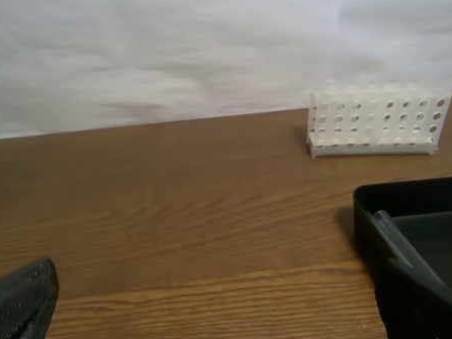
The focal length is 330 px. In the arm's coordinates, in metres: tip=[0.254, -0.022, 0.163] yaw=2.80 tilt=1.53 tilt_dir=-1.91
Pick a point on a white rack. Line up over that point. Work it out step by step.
White rack: at (377, 117)
Spot straight below the gripper: below the picture
Error right in the picture: about 0.201 m
Error up in the picture: about 0.380 m
Picture right, in the arm's axes = (cos(yaw), sin(yaw)) = (cos(2.80), sin(2.80)) = (-0.942, 0.335)
Picture up, in the arm's axes = (-sin(yaw), cos(yaw)) = (-0.335, -0.942)
Move = error right * picture right + error up * picture up = 0.201 * (-0.942, 0.335) + 0.380 * (-0.335, -0.942) = (-0.317, -0.291) m
Target = tip + move = (0.254, -0.022) + (-0.317, -0.291) = (-0.063, -0.313) m
Distance to move = sqrt((-0.317)^2 + (-0.291)^2) = 0.430 m
Already lined up (within 0.02 m)? 0.430 >= 0.02, so no
